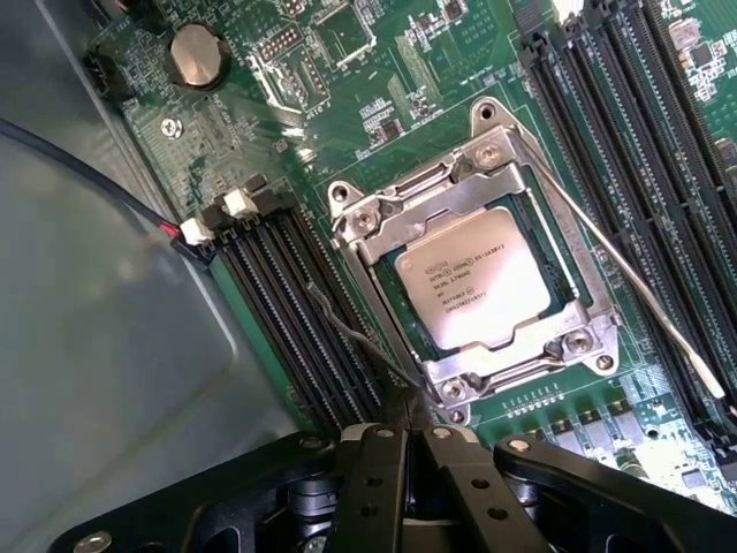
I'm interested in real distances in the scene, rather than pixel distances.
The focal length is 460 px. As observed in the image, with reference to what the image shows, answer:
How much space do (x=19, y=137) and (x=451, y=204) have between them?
5.19 inches

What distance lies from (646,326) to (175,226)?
0.171 m

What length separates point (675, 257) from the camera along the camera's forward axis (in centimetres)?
14.4

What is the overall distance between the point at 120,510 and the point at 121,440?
0.046m

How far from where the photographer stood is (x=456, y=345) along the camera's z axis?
0.161 meters

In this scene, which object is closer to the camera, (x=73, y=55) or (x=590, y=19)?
(x=590, y=19)

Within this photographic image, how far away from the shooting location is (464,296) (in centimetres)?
15.6

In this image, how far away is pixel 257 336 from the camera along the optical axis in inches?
7.27

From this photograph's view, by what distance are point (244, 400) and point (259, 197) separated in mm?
77

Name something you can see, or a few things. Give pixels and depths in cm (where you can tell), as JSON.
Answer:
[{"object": "green motherboard", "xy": [380, 93], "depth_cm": 15.4}, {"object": "round coin battery", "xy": [197, 54], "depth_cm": 16.0}, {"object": "thin wire lever", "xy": [639, 281]}]

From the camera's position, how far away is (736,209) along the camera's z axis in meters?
0.138

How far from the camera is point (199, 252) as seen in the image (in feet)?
0.559

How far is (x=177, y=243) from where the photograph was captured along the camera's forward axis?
0.549 ft

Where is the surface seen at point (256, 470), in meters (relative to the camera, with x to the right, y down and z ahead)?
(-0.023, 0.039, 0.094)

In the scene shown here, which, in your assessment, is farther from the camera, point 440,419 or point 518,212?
point 440,419

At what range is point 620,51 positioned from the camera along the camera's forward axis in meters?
0.133

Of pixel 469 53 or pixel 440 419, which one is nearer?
pixel 469 53

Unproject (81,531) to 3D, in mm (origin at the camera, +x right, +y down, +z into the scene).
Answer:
(-48, 41, 74)
